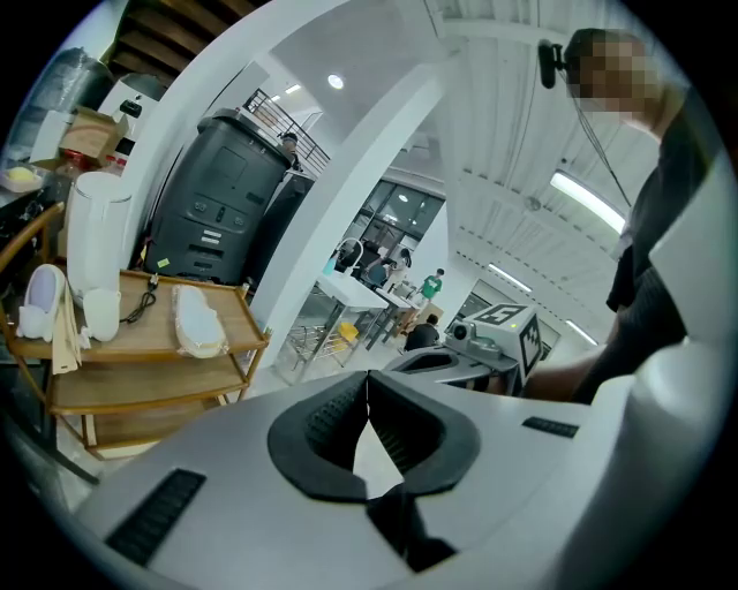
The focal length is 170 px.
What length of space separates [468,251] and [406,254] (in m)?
2.211

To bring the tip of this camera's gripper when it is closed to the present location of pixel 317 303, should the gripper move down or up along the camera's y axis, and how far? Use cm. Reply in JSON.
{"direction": "down", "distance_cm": 9.2}

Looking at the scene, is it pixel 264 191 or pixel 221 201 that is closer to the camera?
pixel 221 201

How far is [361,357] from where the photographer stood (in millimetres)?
2025

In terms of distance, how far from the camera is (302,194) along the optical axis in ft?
3.776

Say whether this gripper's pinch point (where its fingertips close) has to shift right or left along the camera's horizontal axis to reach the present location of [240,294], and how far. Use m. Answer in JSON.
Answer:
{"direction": "left", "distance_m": 0.474}

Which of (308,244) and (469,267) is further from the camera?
(469,267)

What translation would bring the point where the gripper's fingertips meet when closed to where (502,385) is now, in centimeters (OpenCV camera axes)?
(13.0, 4.5, 2.8)

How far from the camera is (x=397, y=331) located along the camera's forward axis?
3.462 m

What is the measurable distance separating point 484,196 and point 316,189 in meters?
2.653

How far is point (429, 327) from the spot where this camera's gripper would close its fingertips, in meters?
2.772

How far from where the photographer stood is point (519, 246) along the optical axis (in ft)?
8.790

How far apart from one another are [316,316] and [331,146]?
19.896 ft

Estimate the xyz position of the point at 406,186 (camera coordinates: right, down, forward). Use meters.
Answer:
(1.559, -4.117, 6.204)

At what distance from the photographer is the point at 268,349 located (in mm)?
1056

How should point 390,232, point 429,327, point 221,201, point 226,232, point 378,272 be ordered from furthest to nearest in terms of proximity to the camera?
1. point 390,232
2. point 378,272
3. point 429,327
4. point 226,232
5. point 221,201

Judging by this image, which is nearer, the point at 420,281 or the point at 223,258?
the point at 223,258

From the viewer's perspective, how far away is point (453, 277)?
204.48 inches

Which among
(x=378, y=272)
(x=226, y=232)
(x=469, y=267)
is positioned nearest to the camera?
(x=226, y=232)

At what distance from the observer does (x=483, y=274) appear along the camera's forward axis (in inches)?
190.99

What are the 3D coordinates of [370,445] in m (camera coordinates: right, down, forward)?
(0.025, 1.064, 0.949)

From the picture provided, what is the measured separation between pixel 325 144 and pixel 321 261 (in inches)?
239.55

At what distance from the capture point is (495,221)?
2.625 m

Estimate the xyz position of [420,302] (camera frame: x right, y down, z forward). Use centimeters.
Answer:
(131.6, 31.6, 418.5)

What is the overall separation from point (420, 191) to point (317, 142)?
4.125m

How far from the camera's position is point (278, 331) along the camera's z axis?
105.0 cm

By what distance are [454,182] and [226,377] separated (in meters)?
3.069
